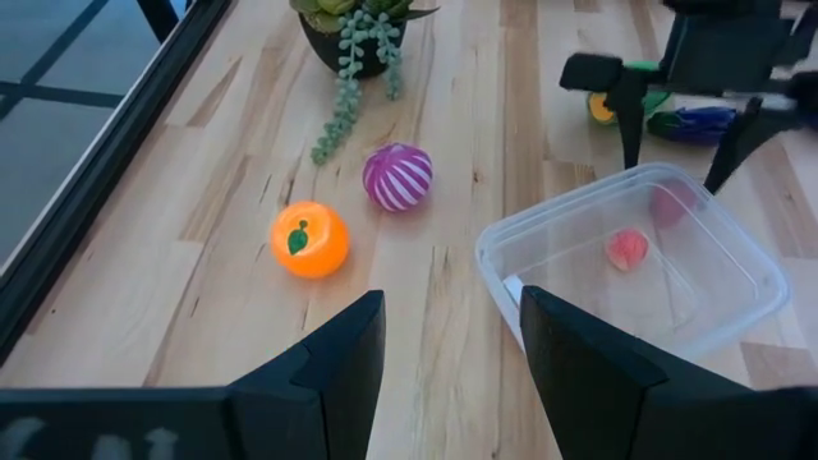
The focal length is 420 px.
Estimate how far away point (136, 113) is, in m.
0.37
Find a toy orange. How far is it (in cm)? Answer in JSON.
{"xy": [308, 229], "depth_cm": 27.5}
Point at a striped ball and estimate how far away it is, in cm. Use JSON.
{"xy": [399, 164], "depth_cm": 30.4}
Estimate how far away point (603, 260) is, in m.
0.32
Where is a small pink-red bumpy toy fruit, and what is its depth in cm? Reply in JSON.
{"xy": [626, 248], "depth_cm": 30.2}
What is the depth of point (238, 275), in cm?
30.7
